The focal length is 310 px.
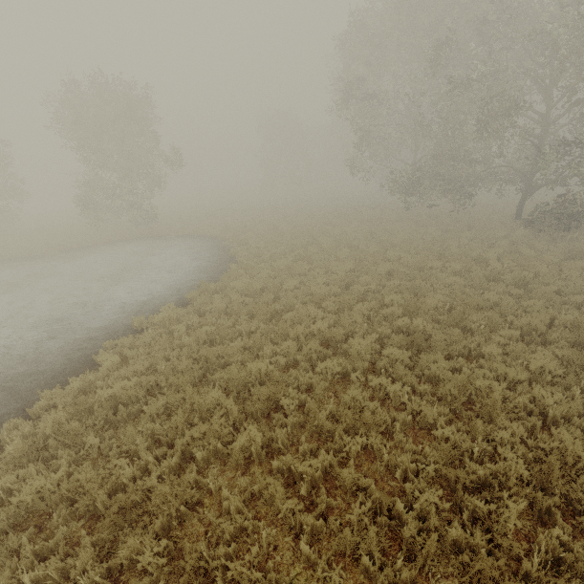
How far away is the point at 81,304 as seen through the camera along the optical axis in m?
12.8

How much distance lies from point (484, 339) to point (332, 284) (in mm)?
5186

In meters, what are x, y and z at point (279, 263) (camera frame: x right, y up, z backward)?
(-0.59, 1.35, -14.47)

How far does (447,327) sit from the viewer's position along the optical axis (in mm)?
8809

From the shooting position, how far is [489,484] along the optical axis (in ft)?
15.4

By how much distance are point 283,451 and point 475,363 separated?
196 inches

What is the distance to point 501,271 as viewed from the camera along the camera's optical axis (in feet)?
41.3

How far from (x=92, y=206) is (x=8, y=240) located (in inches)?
256

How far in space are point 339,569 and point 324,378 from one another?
352 cm

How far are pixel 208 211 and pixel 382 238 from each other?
21.1m

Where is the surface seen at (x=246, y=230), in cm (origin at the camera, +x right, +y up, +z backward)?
(-337, 448, -2249)

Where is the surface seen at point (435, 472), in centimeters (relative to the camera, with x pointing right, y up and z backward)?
(238, -301, -506)

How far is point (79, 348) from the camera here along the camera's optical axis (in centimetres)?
939

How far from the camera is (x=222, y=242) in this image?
72.2 feet

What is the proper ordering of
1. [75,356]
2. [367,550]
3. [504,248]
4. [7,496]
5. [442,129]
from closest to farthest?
[367,550]
[7,496]
[75,356]
[504,248]
[442,129]

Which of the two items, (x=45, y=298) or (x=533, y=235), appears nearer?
(x=45, y=298)

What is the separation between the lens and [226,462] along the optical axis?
531 cm

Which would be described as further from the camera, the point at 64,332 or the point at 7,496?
the point at 64,332

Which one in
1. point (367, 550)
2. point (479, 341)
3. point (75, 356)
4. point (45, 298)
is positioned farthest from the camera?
point (45, 298)

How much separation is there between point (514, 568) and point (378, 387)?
3.27 m

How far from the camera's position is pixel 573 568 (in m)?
3.75

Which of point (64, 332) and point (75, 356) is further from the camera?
point (64, 332)
